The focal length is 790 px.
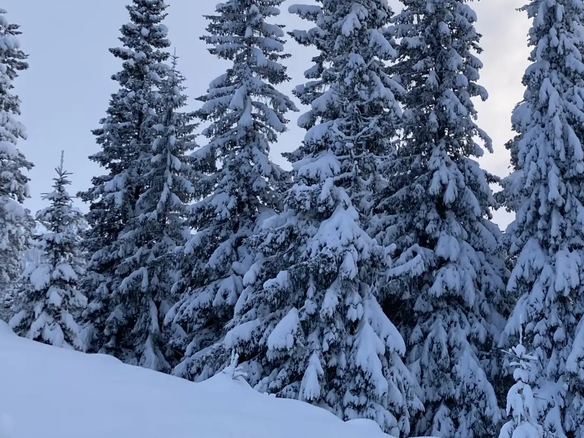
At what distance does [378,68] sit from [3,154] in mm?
16840

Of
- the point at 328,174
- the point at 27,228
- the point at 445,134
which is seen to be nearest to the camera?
the point at 328,174

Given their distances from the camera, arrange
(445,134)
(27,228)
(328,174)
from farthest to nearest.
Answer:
(27,228) → (445,134) → (328,174)

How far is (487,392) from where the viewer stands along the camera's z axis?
19459mm

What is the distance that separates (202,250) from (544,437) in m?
11.3

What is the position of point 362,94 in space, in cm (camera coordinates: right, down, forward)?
(167, -297, 1873)

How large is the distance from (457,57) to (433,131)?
7.22 ft

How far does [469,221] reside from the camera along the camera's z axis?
21.5 metres

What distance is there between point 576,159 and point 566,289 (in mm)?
3198

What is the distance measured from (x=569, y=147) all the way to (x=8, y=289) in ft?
71.1

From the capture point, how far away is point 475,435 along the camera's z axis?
20.0m

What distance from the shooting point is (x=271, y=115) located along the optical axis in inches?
949

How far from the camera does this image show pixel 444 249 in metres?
20.2

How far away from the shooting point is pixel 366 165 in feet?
61.4

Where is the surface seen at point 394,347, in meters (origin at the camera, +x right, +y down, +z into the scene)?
(2.31, 2.83, 17.71)

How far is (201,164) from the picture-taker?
2468cm

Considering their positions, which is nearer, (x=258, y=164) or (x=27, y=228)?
(x=258, y=164)

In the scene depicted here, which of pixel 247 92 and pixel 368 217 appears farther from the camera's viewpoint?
pixel 247 92

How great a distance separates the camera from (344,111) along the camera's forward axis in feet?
61.5

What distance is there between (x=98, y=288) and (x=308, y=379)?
12.0 m

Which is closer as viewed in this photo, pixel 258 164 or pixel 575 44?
pixel 575 44

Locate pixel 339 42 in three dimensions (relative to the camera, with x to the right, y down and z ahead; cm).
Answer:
(115, -429, 1908)

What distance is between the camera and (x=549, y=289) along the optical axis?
61.4ft
